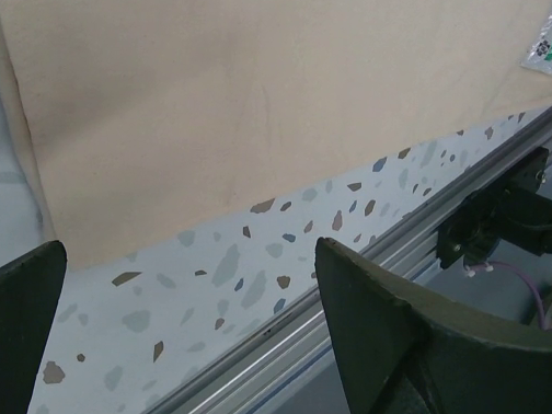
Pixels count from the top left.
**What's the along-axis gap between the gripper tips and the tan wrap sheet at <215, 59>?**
That'd be 114 mm.

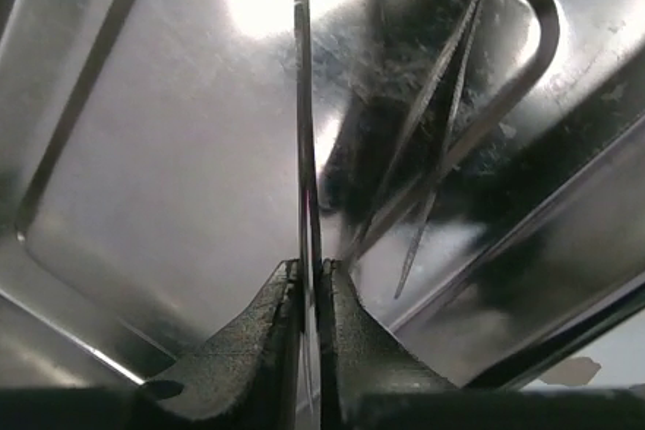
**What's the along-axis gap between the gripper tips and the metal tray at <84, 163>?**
That'd be 39 mm.

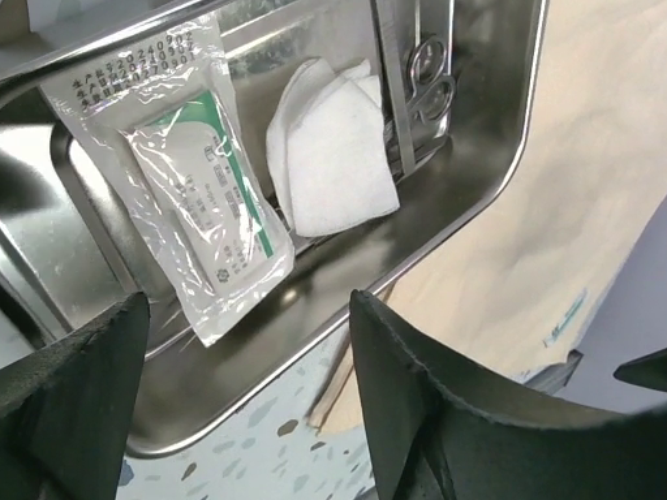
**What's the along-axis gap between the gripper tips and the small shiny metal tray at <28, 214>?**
That'd be 27 mm.

